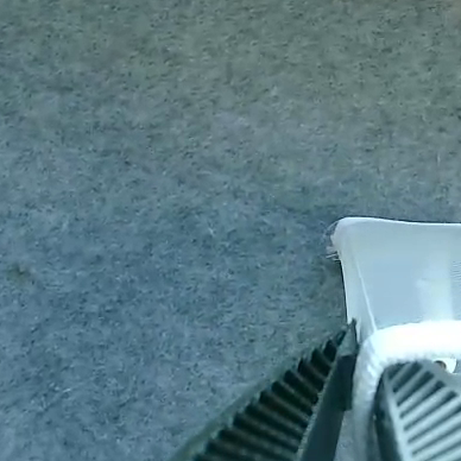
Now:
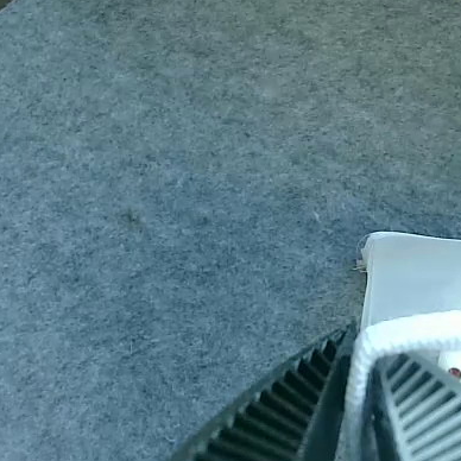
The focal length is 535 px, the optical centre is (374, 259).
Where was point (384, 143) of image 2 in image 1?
[268, 145]
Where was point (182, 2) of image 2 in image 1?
[35, 40]
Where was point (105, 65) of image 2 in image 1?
out of view
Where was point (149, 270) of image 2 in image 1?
[48, 320]
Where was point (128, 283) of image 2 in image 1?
[30, 338]
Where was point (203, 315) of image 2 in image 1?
[113, 354]
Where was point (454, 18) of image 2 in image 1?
[317, 10]
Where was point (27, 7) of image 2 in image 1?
out of view
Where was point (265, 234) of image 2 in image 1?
[163, 259]
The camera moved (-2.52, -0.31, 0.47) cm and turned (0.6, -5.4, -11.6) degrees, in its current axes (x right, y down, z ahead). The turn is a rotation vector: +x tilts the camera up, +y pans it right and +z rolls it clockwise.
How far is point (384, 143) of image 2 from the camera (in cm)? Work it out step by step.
Match in image 1: (268, 145)
Lens distortion: small
With the camera's turn undone = (268, 145) rotated by (-0.6, 5.4, 11.6) degrees = (343, 138)
Disparity in x = 343 − 384 = -41 px
Pixels from centre = 343 − 374 = -31 px
Depth = (focal length × move right − pixels from centre × move ahead) / disparity = (535 × (-2.52) − (-31) × 0.47) / (-41) = (-1348.2 − (-14.57)) / (-41) = -1333.63 / (-41) = 32.5 cm
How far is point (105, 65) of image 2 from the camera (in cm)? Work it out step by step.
Match in image 1: out of view, so can't triangulate
Estimated depth ≈ 36.7 cm
